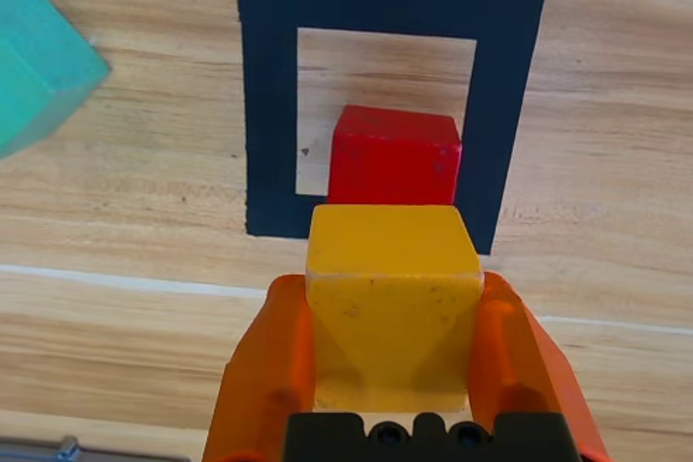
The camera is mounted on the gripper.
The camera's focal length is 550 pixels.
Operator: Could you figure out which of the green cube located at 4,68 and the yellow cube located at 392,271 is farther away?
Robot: The green cube.
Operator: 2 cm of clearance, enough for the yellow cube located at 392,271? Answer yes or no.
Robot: No.
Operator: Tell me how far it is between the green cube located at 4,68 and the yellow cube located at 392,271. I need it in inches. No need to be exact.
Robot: 5 in.
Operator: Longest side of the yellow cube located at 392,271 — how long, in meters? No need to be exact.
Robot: 0.05 m.
